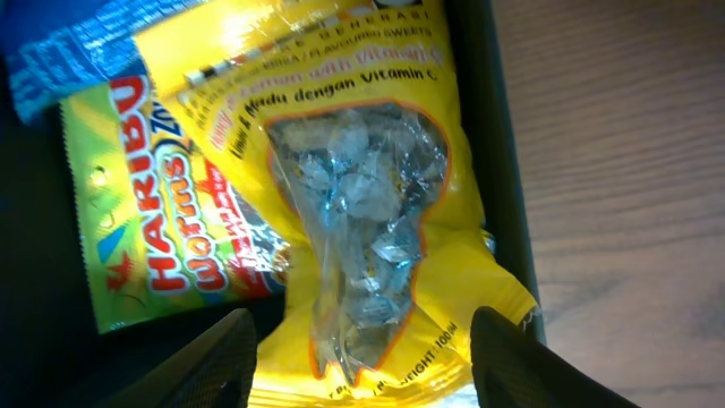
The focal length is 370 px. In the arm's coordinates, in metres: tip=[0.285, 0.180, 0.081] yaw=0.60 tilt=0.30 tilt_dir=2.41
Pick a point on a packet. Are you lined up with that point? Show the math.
Packet: at (185, 253)
Where the gripper would land: (361, 316)
Offset right in the image ≈ -0.088 m
Offset up in the image ≈ -0.001 m
Image right, in the arm's axes = (cos(yaw), sin(yaw)) = (cos(0.60), sin(0.60)) = (0.825, 0.565)
Image up, in the arm's axes = (-sin(yaw), cos(yaw)) = (-0.565, 0.825)
Move = offset right · image right + offset up · image up = -0.088 · (0.825, 0.565) + (-0.001) · (-0.565, 0.825) = (-0.072, -0.051) m
Target = tip + move = (0.285, 0.180) + (-0.072, -0.051) = (0.213, 0.129) m
Distance to move = √((-0.072)² + (-0.051)²) = 0.088 m
Lined up (within 0.02 m)? 0.088 ≥ 0.02, so no
